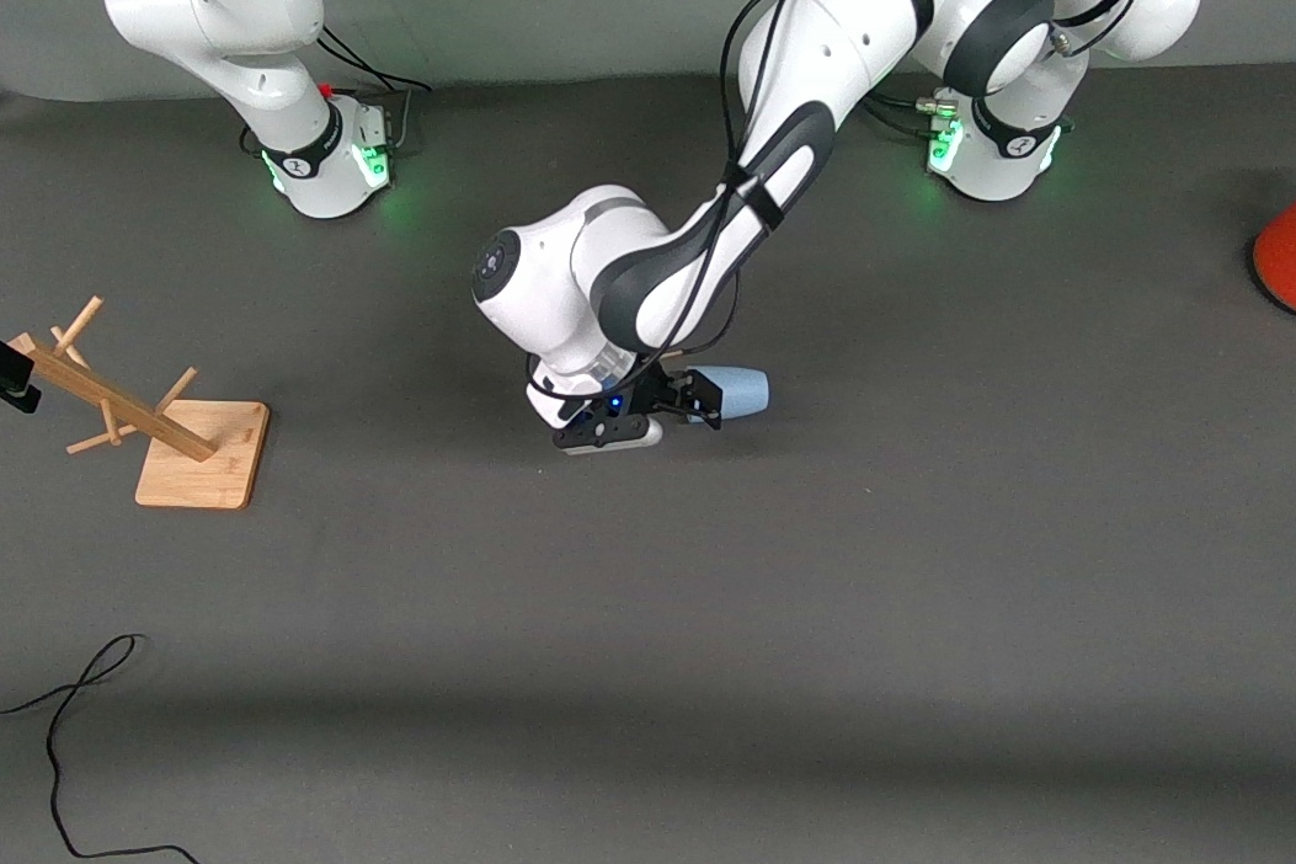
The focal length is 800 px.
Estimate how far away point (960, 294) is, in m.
1.173
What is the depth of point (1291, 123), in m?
1.250
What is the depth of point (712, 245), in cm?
64.8
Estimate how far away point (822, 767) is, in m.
0.960
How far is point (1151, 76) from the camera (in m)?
1.296
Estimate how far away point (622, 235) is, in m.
0.674
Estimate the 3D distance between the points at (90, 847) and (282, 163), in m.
0.918
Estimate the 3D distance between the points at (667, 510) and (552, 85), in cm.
75.9
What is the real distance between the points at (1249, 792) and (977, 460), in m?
0.479
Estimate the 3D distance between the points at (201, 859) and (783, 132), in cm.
102.5
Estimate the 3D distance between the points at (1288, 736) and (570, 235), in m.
1.006
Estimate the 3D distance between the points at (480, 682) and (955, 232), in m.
0.940
